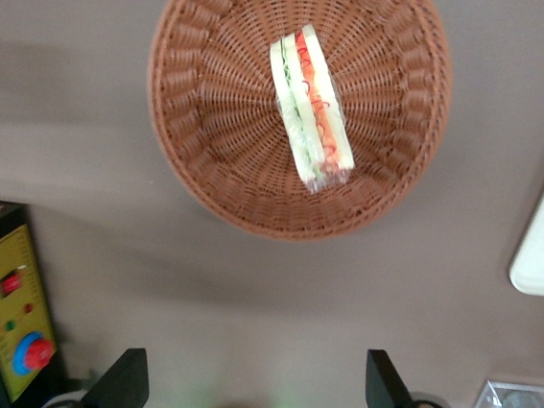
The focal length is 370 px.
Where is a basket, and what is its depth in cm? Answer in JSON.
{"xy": [208, 126], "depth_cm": 42.2}
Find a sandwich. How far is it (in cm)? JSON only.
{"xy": [309, 106], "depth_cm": 32.9}
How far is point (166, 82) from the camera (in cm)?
37.1
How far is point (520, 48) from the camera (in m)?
0.38
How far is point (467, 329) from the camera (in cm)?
54.6
